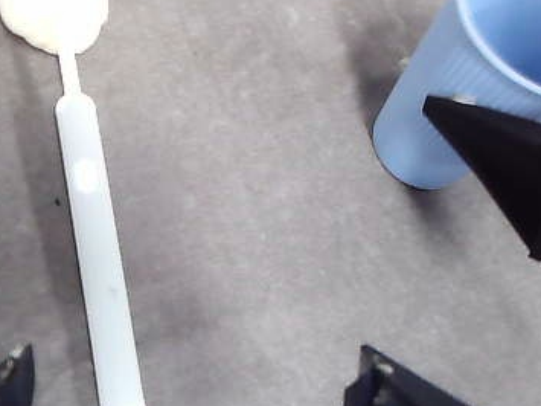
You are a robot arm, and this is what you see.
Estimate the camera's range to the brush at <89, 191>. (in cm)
30.6 cm
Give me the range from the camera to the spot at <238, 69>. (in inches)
15.5 in
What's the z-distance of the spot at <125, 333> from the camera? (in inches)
11.5 in
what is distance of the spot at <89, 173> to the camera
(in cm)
30.9 cm
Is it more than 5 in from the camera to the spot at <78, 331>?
yes
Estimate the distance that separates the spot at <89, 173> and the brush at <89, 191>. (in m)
0.009 m
